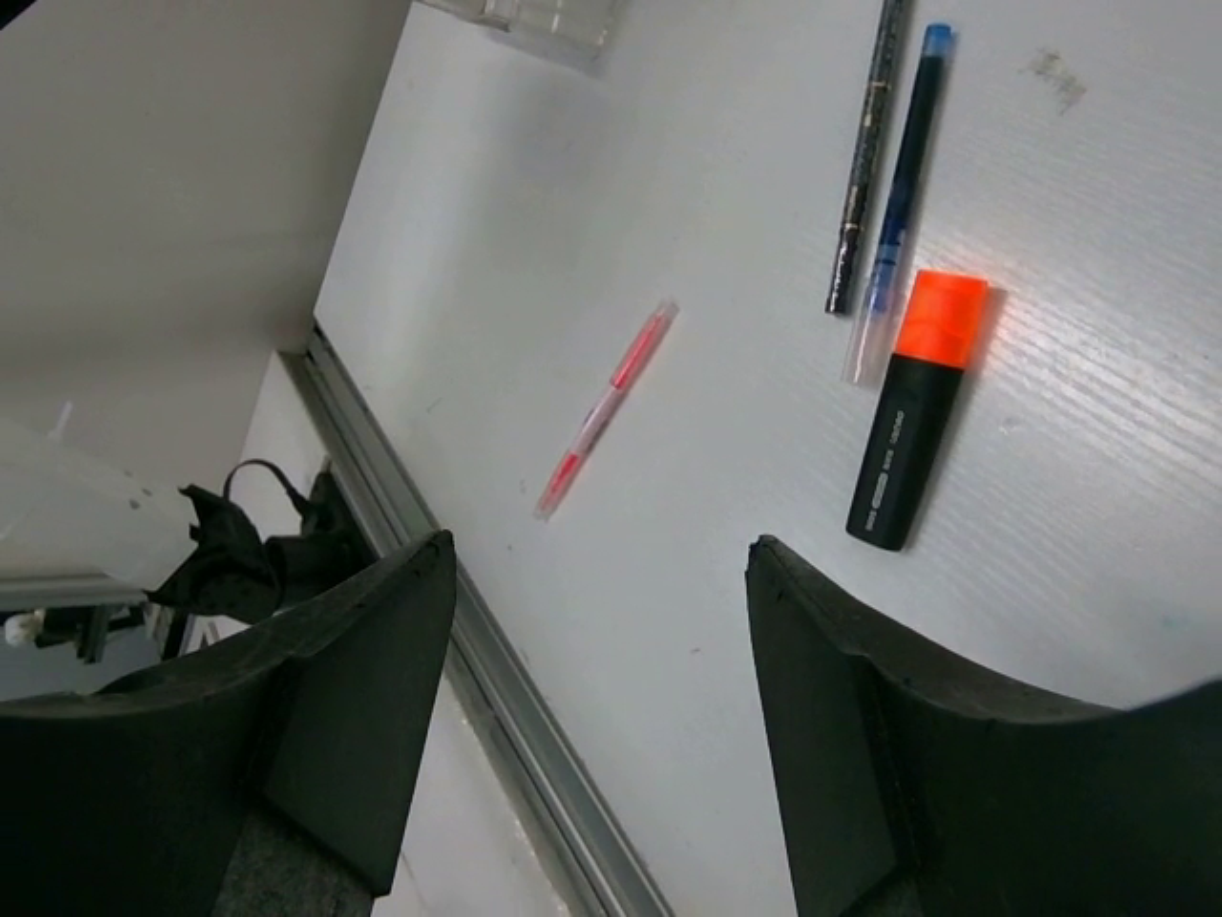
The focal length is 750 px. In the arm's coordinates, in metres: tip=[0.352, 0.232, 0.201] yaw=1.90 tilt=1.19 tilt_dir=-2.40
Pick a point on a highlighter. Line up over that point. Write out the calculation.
Highlighter: at (944, 314)
Going straight down, the gripper lands at: (966, 556)
Offset right in the image ≈ 0.004 m
Offset up in the image ≈ 0.086 m
Image right, in the arm's axes = (cos(yaw), sin(yaw)) = (cos(1.90), sin(1.90)) = (-0.323, 0.946)
Image up, in the arm's axes = (-sin(yaw), cos(yaw)) = (-0.946, -0.323)
Move = offset right · image right + offset up · image up = 0.004 · (-0.323, 0.946) + 0.086 · (-0.946, -0.323) = (-0.083, -0.024) m
Target = tip + move = (0.352, 0.232) + (-0.083, -0.024) = (0.269, 0.208) m
Distance to move = √((-0.083)² + (-0.024)²) = 0.086 m
Already lined up (within 0.02 m)? 0.086 ≥ 0.02, so no
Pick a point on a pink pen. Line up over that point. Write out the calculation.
Pink pen: at (659, 323)
Going straight down, the gripper lands at: (966, 556)
Offset right in the image ≈ -0.148 m
Offset up in the image ≈ 0.120 m
Image right, in the arm's axes = (cos(yaw), sin(yaw)) = (cos(1.90), sin(1.90)) = (-0.323, 0.946)
Image up, in the arm's axes = (-sin(yaw), cos(yaw)) = (-0.946, -0.323)
Move = offset right · image right + offset up · image up = -0.148 · (-0.323, 0.946) + 0.120 · (-0.946, -0.323) = (-0.066, -0.179) m
Target = tip + move = (0.352, 0.232) + (-0.066, -0.179) = (0.286, 0.053) m
Distance to move = √((-0.066)² + (-0.179)²) = 0.191 m
Already lined up (within 0.02 m)? 0.191 ≥ 0.02, so no
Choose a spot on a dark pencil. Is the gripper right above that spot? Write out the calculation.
Dark pencil: at (863, 170)
Going straight down, the gripper lands at: (966, 556)
Offset right in the image ≈ -0.027 m
Offset up in the image ≈ 0.156 m
Image right, in the arm's axes = (cos(yaw), sin(yaw)) = (cos(1.90), sin(1.90)) = (-0.323, 0.946)
Image up, in the arm's axes = (-sin(yaw), cos(yaw)) = (-0.946, -0.323)
Move = offset right · image right + offset up · image up = -0.027 · (-0.323, 0.946) + 0.156 · (-0.946, -0.323) = (-0.139, -0.076) m
Target = tip + move = (0.352, 0.232) + (-0.139, -0.076) = (0.213, 0.156) m
Distance to move = √((-0.139)² + (-0.076)²) = 0.158 m
Lined up (within 0.02 m)? 0.158 ≥ 0.02, so no
